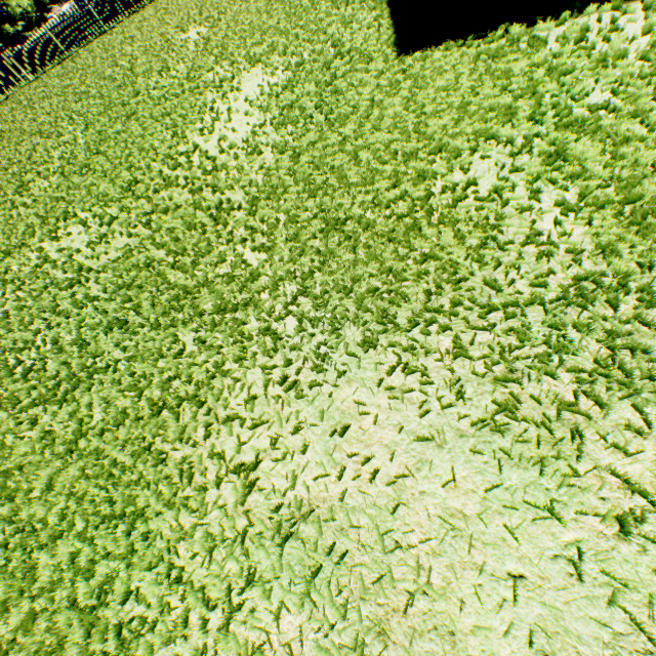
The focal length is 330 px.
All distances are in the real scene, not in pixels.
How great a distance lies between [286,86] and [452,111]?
128 inches

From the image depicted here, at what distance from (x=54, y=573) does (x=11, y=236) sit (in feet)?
22.8

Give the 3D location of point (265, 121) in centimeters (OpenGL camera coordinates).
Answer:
(-97, 323, -514)

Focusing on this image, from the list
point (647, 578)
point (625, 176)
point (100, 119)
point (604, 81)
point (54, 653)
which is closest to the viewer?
point (647, 578)

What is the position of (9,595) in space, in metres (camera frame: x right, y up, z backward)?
(-2.44, -2.05, -2.52)

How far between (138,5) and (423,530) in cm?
2463

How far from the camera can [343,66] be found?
16.6 feet

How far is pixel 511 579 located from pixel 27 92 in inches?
952

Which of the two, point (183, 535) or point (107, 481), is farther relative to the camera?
point (107, 481)

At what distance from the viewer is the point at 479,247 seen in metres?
2.63

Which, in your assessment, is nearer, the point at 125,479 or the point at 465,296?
the point at 465,296

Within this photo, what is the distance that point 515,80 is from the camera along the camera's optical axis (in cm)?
347

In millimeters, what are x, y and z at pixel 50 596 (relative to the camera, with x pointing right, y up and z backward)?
(-2018, -1950, -2387)

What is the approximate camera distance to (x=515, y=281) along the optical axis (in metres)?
2.36

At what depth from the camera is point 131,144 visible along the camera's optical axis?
22.1 feet

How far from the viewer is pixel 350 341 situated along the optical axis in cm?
265

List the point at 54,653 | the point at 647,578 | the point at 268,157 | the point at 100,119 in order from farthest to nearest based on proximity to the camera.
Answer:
the point at 100,119 > the point at 268,157 > the point at 54,653 > the point at 647,578

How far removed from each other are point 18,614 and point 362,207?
4.34 m

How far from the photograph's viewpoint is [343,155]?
3.92 meters

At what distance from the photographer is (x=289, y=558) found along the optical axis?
6.67 ft

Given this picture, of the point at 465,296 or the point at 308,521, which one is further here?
the point at 465,296

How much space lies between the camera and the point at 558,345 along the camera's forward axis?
6.75ft

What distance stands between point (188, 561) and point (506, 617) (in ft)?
6.37
